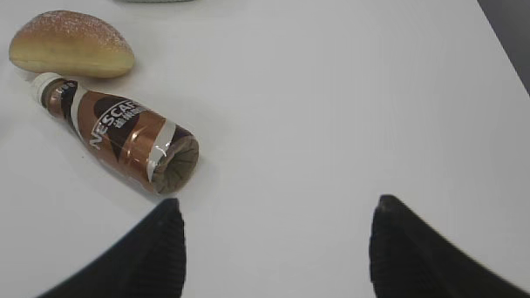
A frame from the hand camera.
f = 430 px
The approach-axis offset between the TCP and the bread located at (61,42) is 29.9 centimeters.
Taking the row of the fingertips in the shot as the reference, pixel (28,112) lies above it.
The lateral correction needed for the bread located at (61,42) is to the left.
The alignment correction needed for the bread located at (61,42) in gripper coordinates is 19.4 centimeters to the left and 2.7 centimeters down.
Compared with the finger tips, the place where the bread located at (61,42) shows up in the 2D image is higher.
